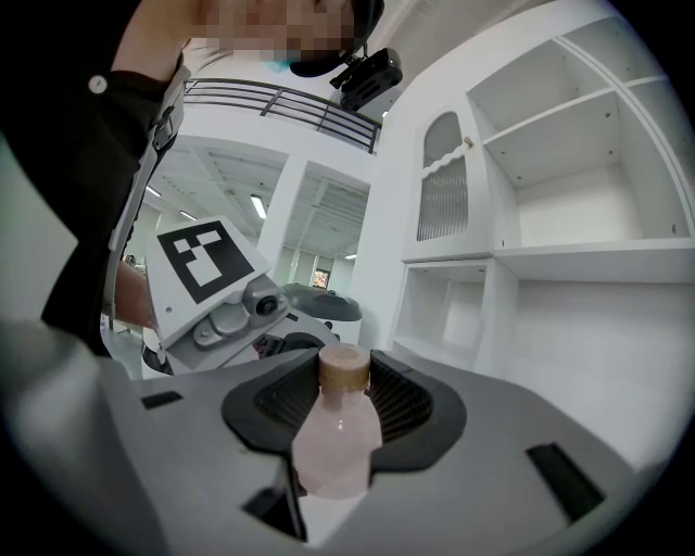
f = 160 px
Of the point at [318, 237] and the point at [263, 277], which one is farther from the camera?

the point at [318, 237]

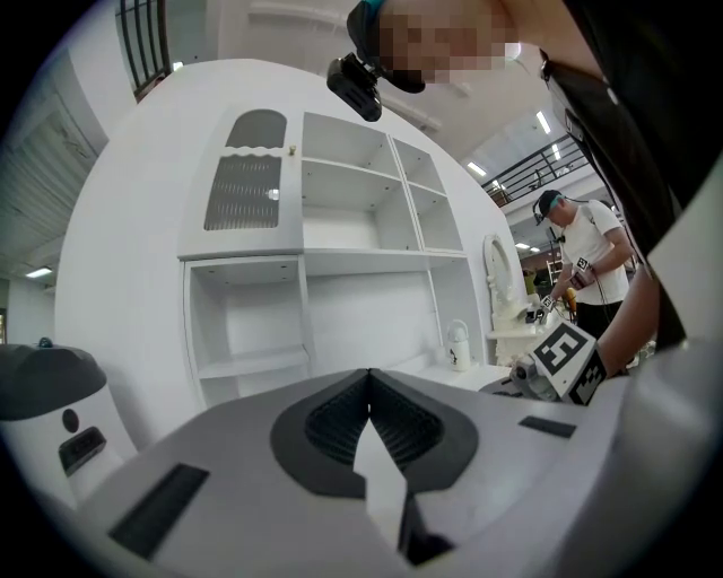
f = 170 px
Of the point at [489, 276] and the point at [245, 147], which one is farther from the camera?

the point at [489, 276]

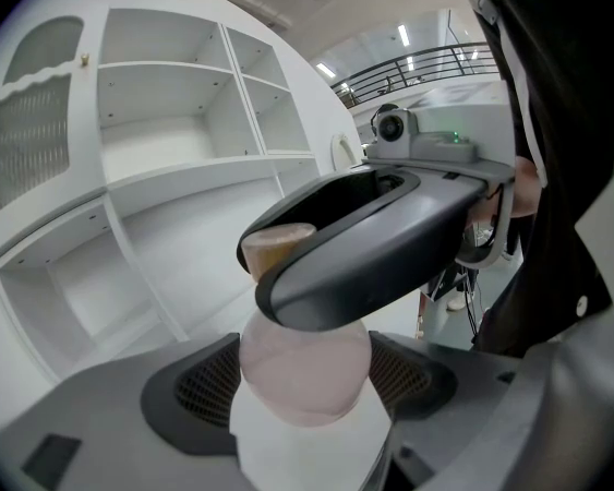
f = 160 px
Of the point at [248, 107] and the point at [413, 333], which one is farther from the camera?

the point at [248, 107]

